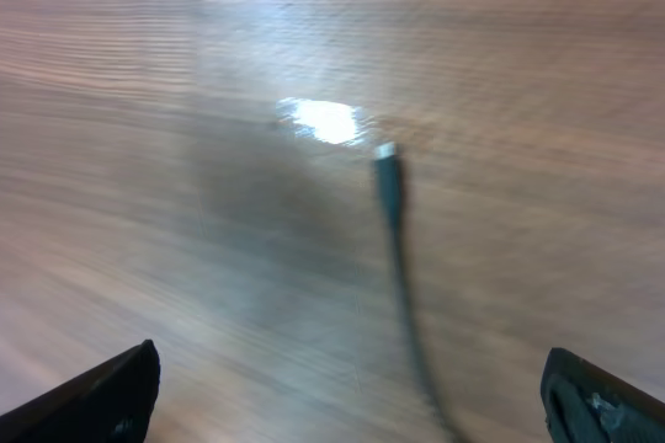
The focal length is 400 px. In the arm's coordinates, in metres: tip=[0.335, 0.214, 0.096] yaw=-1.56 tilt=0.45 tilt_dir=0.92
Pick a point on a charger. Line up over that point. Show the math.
Charger: pixel (390, 234)
Where the gripper would land: (431, 259)
Offset right in the image ≈ -0.021 m
Offset up in the image ≈ 0.010 m
Image right, in the arm's axes = (cos(yaw), sin(yaw)) = (cos(-1.56), sin(-1.56)) = (0.011, -1.000)
Image up, in the arm's axes = (-sin(yaw), cos(yaw)) = (1.000, 0.011)
Move = offset right × image right + offset up × image up = -0.021 × (0.011, -1.000) + 0.010 × (1.000, 0.011) = (0.010, 0.021) m
New position = tip + move = (0.335, 0.214) + (0.010, 0.021) = (0.345, 0.235) m
Length of the move = √(0.010² + 0.021²) = 0.023 m
Lined up before moving (within 0.02 m)? 0.023 ≥ 0.02, so no
